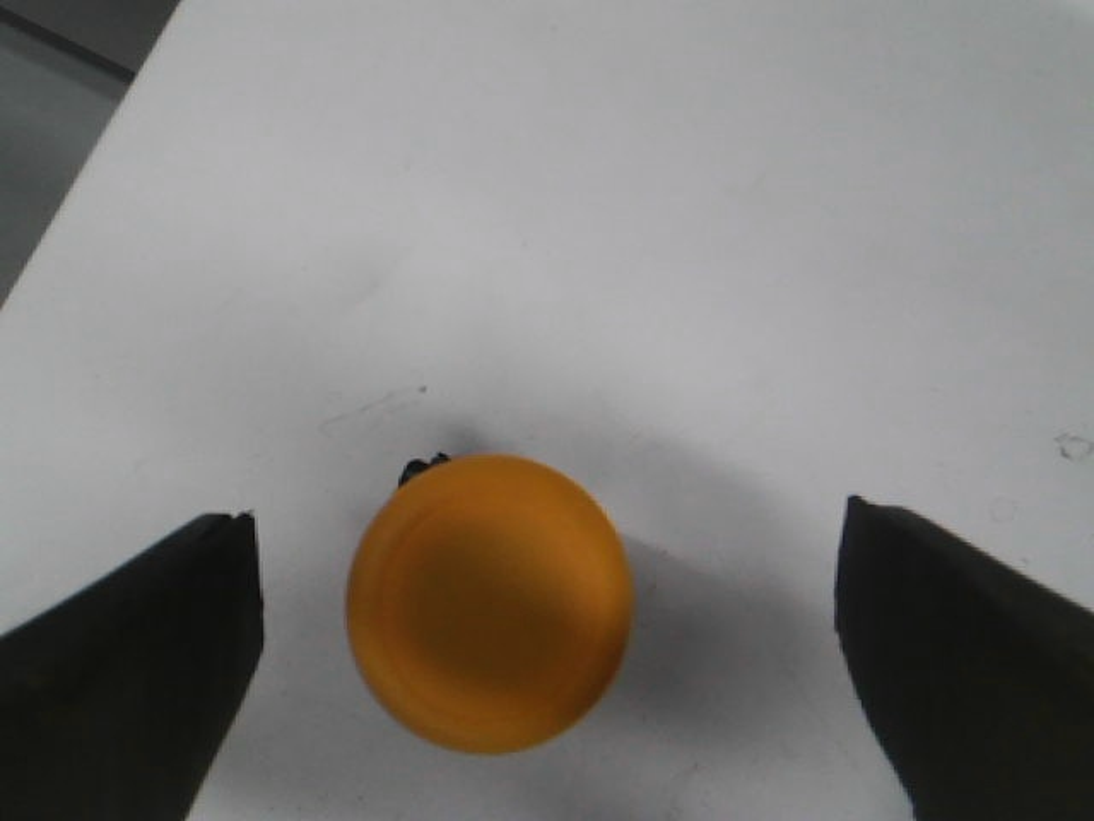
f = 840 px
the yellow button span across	40 mm
